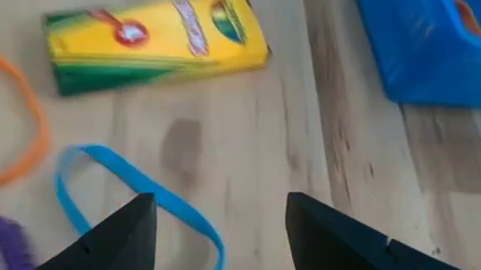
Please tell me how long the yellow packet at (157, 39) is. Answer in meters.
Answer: 0.097 meters
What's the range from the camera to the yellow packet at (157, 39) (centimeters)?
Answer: 16.6 centimeters
